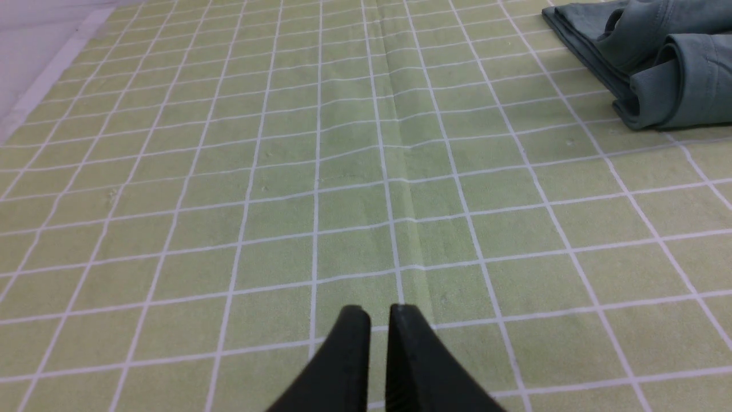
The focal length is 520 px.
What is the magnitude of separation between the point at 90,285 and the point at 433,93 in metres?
0.287

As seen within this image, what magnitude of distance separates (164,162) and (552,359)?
312 millimetres

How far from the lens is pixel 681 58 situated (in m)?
0.319

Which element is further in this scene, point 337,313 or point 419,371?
point 337,313

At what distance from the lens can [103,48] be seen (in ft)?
1.950

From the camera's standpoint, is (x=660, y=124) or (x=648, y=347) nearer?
(x=648, y=347)

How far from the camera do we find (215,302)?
0.289 metres

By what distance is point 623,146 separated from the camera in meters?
0.344

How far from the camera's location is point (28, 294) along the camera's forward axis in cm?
31.3

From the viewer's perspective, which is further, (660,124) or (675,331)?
(660,124)

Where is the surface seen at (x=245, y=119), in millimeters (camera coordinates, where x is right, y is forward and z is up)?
(-104, 434, 78)

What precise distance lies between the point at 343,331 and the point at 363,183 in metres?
0.254

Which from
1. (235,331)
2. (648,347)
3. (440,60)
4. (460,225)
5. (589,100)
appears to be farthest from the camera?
(440,60)

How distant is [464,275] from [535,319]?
0.044 metres

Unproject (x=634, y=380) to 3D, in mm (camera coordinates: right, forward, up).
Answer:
(116, 226, -73)

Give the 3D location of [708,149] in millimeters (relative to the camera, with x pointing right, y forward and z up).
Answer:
(216, 330, 41)

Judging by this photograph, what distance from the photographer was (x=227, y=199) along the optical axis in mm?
357

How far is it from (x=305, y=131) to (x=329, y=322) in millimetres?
189

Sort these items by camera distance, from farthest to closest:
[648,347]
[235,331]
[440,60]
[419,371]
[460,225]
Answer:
[440,60]
[460,225]
[235,331]
[648,347]
[419,371]

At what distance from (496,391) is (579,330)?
0.052m

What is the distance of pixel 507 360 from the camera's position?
0.240 metres

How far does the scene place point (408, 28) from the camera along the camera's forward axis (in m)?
0.530

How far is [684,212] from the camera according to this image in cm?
29.5
